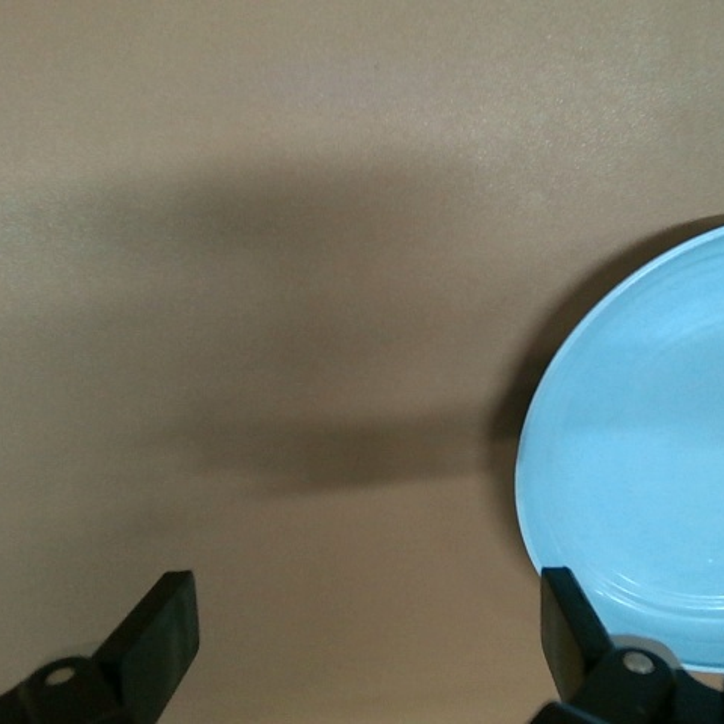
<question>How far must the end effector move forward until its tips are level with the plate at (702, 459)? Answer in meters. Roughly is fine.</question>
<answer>Roughly 0.08 meters</answer>
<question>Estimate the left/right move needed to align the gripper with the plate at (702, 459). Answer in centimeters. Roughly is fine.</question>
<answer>13 centimeters right</answer>
